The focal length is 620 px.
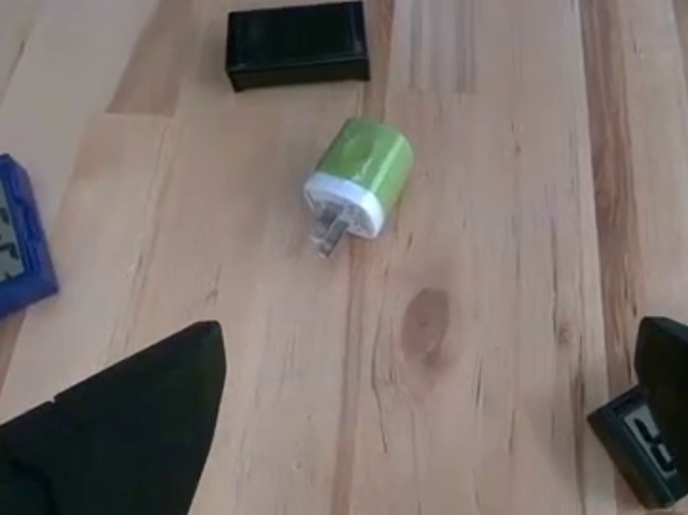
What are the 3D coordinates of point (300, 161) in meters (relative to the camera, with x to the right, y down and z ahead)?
(-0.018, -0.041, 0.262)

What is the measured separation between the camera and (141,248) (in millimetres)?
254

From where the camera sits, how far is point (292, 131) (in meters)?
0.269

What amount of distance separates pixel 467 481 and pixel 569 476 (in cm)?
3.5

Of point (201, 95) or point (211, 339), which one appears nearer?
point (211, 339)

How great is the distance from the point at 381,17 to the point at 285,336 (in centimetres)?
16.0

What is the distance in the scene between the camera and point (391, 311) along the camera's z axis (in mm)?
233

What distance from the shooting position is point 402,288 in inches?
9.29

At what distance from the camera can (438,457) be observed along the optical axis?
211 mm

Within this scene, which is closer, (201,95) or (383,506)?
(383,506)

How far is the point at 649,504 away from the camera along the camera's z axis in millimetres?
192

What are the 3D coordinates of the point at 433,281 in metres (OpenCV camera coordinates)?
(0.035, 0.009, 0.236)

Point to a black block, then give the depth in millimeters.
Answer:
(298, 42), 267 millimeters

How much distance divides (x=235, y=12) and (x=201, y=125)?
2.16 inches

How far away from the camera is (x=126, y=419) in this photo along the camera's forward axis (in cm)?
7.5

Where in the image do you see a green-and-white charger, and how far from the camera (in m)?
(359, 180), 0.221 m

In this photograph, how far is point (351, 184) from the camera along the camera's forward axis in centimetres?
22.0

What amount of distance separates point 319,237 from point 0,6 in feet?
0.719

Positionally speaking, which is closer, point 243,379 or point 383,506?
point 383,506
